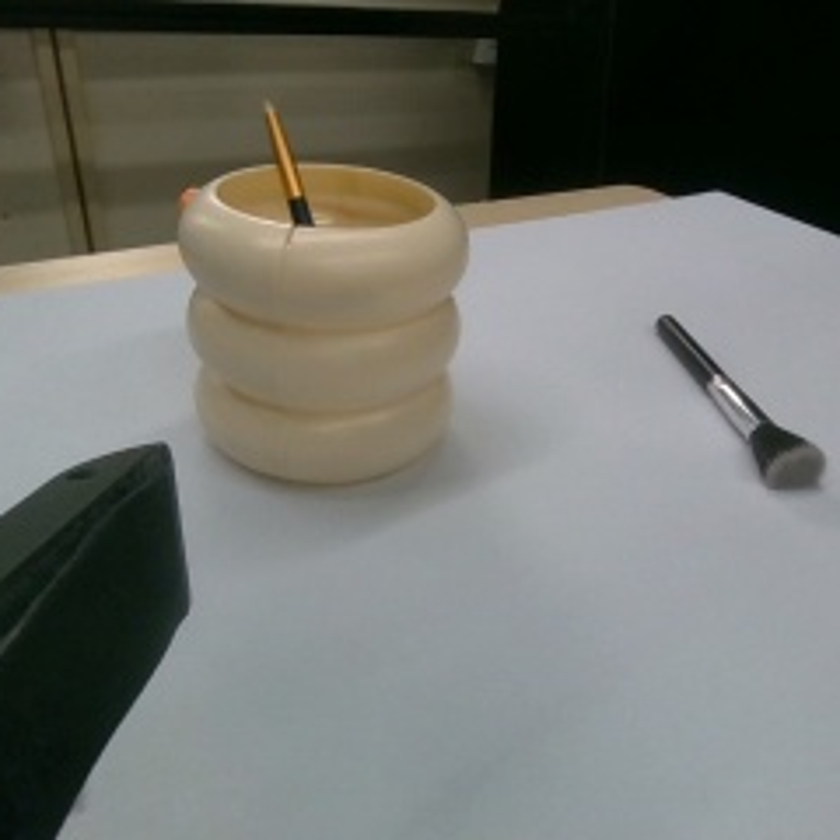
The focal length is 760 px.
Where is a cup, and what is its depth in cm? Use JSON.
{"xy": [323, 316], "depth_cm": 24.6}
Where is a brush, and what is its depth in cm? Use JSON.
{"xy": [792, 460], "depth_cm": 31.4}
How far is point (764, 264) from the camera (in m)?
0.55
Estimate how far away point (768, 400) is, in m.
0.38
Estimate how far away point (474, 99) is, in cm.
187.3
